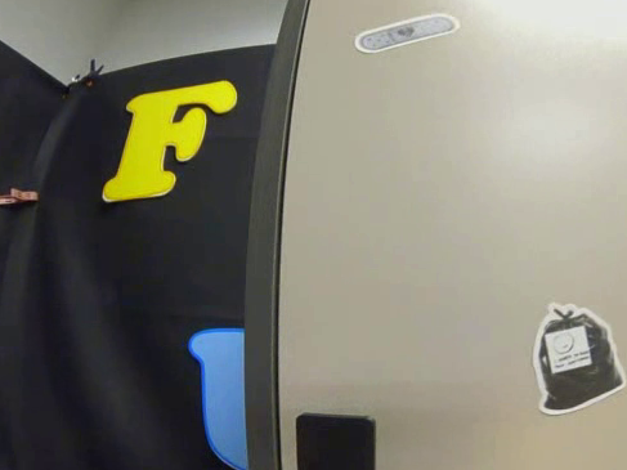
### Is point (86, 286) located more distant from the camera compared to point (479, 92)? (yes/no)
yes

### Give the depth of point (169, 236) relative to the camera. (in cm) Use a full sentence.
The camera is separated from point (169, 236) by 72.0 centimeters.

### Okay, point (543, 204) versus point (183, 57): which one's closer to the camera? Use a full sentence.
Between point (543, 204) and point (183, 57), the one more in the foreground is point (543, 204).

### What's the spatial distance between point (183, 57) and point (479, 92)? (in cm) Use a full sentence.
A straight line from point (183, 57) to point (479, 92) would be 93.4 centimeters long.

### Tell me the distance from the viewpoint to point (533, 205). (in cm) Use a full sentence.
From the look of it, point (533, 205) is 16.8 centimeters from the camera.

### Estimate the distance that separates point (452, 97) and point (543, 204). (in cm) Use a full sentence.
The distance separating point (452, 97) and point (543, 204) is roughly 7.9 centimeters.

